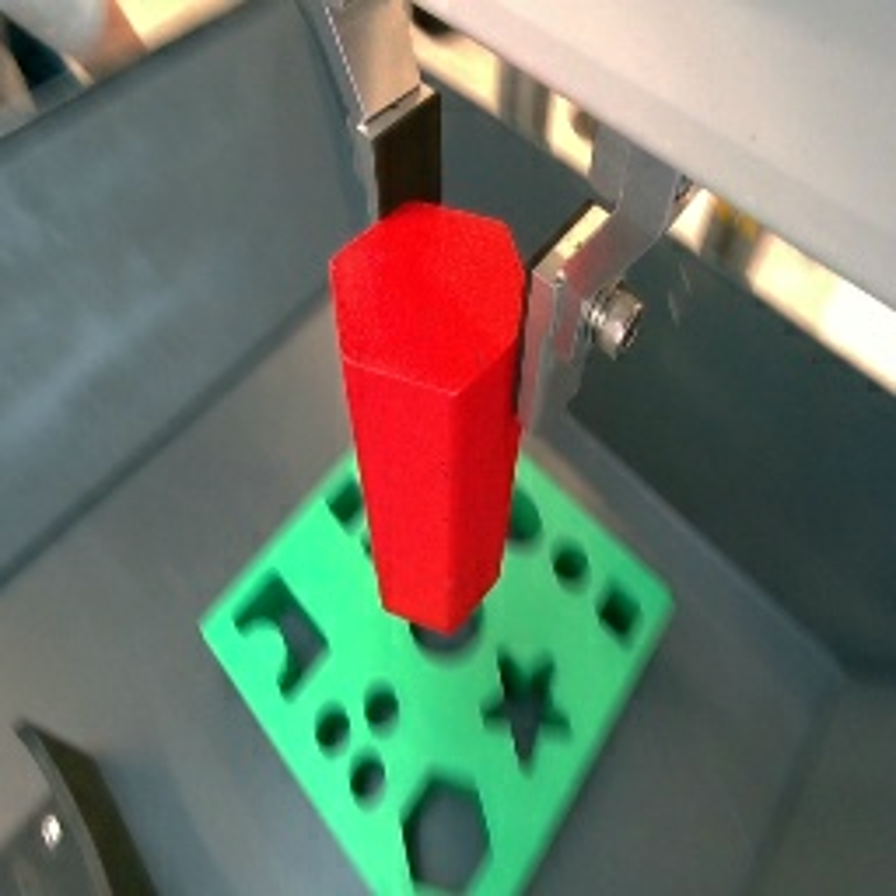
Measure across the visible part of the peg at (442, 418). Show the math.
True size ≈ 3.9 cm
Endpoints: (351, 418), (516, 418)
Size in the image = 516 − 351 = 165 px
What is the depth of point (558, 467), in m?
0.47
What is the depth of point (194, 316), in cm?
49.4
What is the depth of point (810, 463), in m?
0.34
